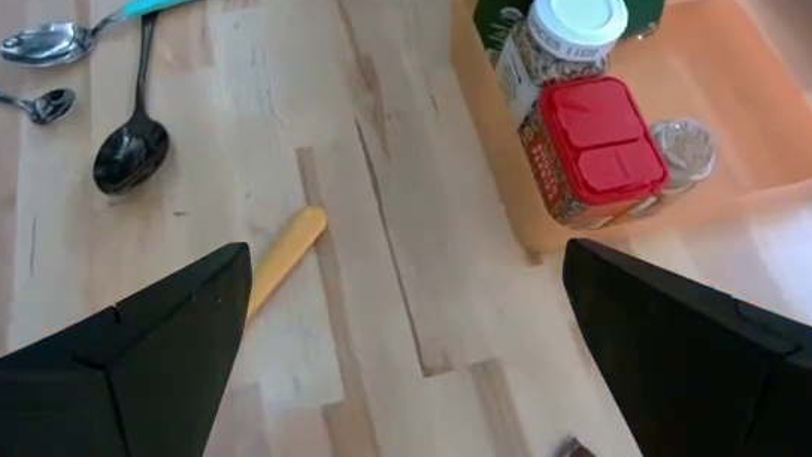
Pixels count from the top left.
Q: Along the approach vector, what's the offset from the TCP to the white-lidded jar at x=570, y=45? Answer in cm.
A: ~13.6 cm
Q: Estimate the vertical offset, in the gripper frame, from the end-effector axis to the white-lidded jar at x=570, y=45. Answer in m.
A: up: 0.037 m
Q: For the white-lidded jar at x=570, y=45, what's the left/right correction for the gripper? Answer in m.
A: right: 0.080 m
